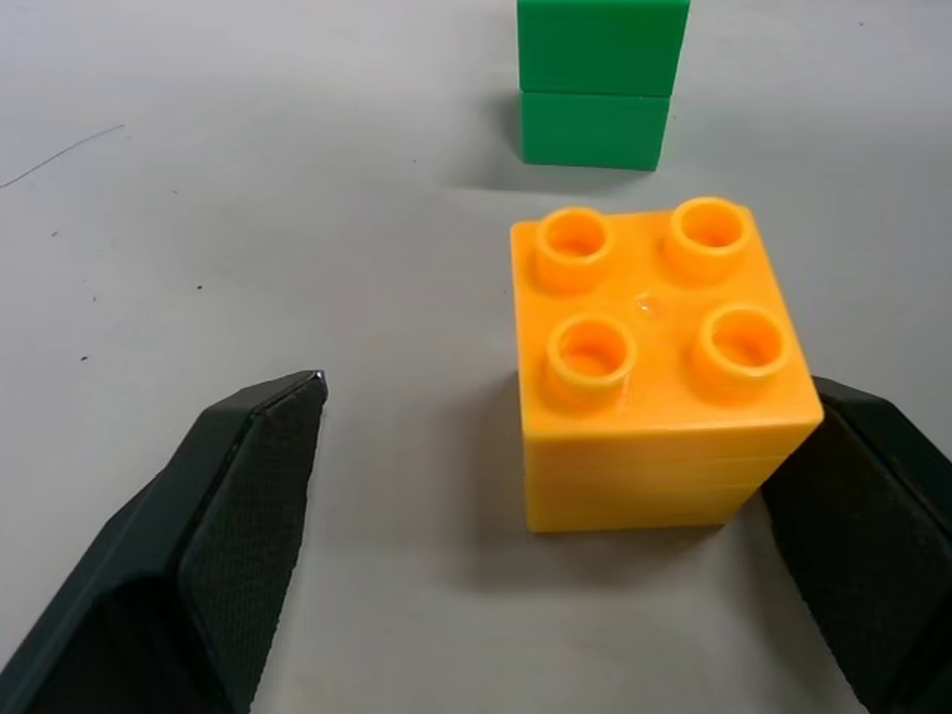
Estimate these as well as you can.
Input: If a printed copy of the photo were rotated by 180 degrees twice, where would the orange-yellow cube near column 670, row 394 be, right or left? Return JSON.
Output: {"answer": "right"}
Input: Starting at the camera, which would the arm touch after the longer straight move, the green cube near column 580, row 45 or the orange-yellow cube near column 670, row 394? Return JSON.
Output: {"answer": "the green cube"}
Input: If the lens is focused on the green cube near column 580, row 45, should I tell the photographer to turn the focus farther or nearer to sharpen the orange-yellow cube near column 670, row 394? Return JSON.
Output: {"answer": "nearer"}
